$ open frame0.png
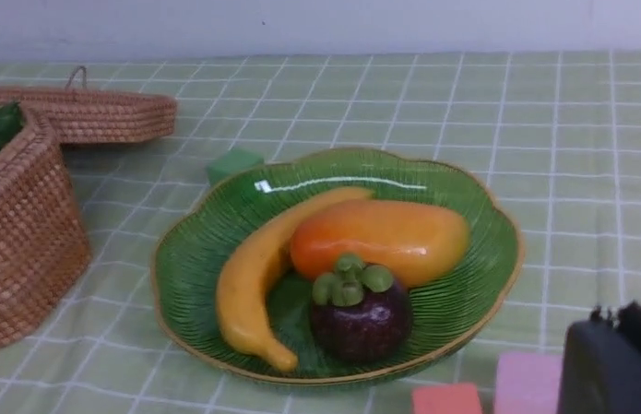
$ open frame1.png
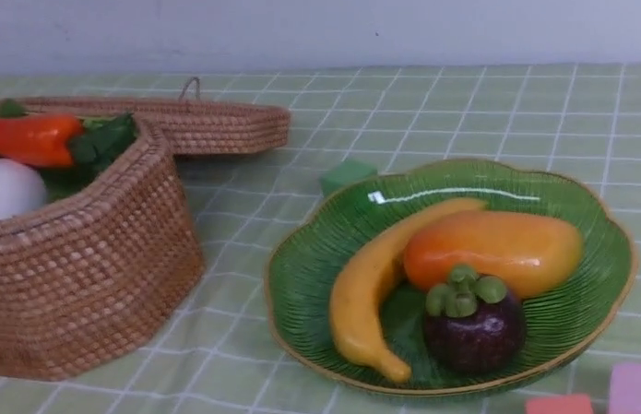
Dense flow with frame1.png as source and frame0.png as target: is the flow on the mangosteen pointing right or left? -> Left.
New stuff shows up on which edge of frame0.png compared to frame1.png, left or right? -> Right.
